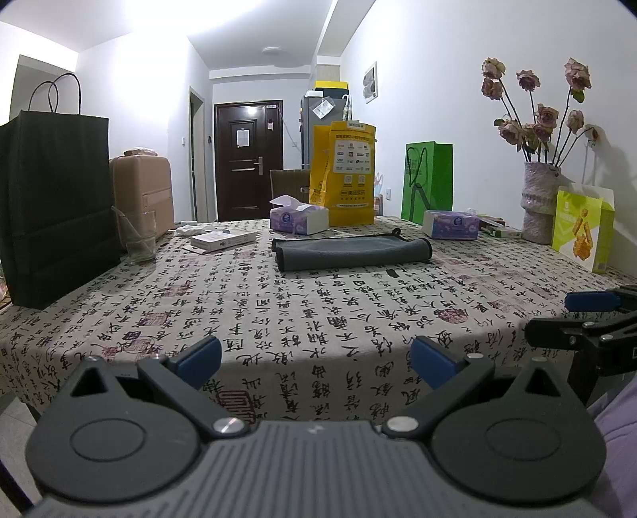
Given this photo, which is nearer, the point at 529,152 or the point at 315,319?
the point at 315,319

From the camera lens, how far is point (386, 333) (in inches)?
12.12

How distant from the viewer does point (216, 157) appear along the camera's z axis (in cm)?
462.3

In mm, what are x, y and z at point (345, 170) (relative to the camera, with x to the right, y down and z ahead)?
(79, -266, 797)

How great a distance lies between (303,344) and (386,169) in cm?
221.5

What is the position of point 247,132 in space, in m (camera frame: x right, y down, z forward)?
(-1.183, -2.258, 4.587)

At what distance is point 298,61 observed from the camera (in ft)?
12.61

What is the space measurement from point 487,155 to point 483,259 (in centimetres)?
76.4

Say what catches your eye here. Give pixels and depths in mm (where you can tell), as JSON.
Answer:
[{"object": "snack box", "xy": [583, 231]}, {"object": "yellow bag", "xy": [344, 175], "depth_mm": 803}, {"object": "green bag", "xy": [428, 181], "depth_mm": 851}, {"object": "glass", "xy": [139, 239]}, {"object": "calligraphy-print cloth", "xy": [278, 319], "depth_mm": 344}, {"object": "black paper bag", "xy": [55, 207]}]

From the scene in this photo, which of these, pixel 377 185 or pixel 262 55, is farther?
pixel 262 55

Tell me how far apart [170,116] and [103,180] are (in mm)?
2775

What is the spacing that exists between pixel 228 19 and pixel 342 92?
1658 mm

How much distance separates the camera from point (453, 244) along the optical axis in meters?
0.67

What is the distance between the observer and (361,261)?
51.7 cm

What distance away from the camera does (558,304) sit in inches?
13.48

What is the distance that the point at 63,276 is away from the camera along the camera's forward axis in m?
0.37

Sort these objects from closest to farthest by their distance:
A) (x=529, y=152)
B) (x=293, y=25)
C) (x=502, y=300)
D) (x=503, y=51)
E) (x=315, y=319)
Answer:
1. (x=315, y=319)
2. (x=502, y=300)
3. (x=529, y=152)
4. (x=503, y=51)
5. (x=293, y=25)

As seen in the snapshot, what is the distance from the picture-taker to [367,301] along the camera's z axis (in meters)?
0.39
